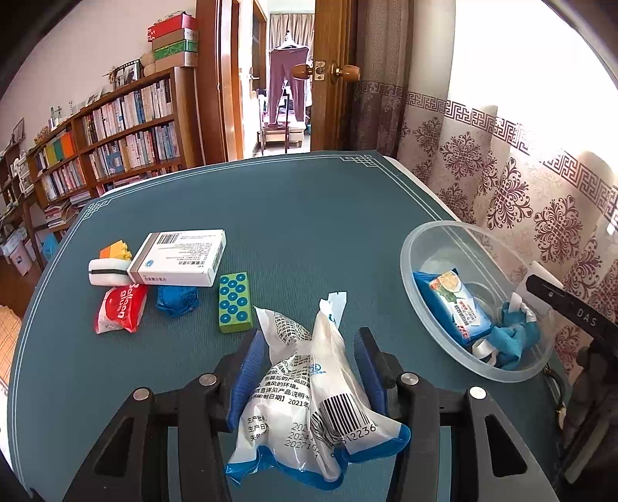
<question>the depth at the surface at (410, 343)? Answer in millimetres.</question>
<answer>202 millimeters.</answer>
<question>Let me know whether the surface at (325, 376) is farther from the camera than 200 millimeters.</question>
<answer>Nope.</answer>
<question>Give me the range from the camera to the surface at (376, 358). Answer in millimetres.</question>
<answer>86 millimeters.</answer>
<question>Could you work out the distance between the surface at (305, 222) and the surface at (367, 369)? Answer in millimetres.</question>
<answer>261 millimeters.</answer>
